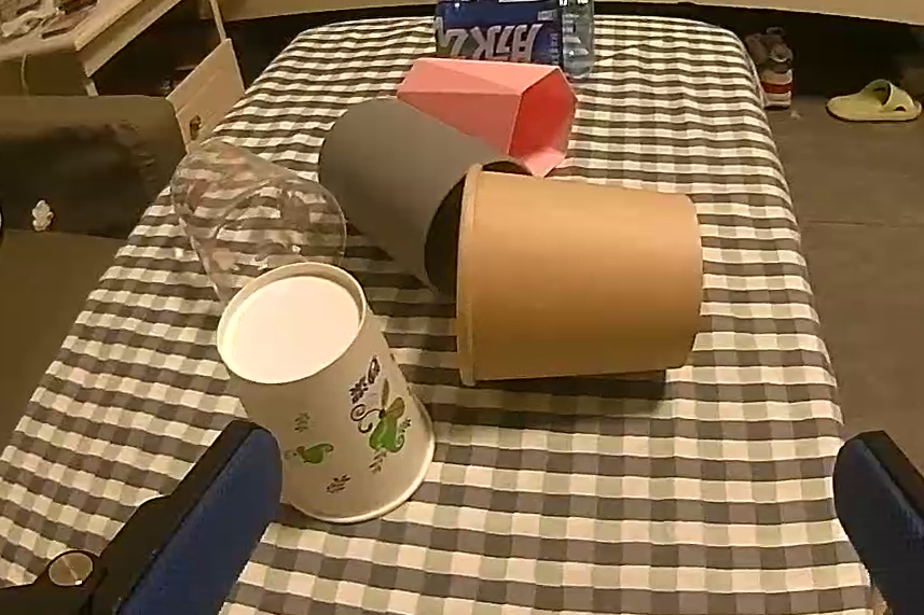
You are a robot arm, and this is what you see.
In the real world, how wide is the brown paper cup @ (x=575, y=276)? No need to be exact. Approx. 9 centimeters
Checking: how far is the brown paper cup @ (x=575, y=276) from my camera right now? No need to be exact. Approx. 24 centimeters
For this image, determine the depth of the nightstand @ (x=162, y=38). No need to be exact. Approx. 124 centimeters
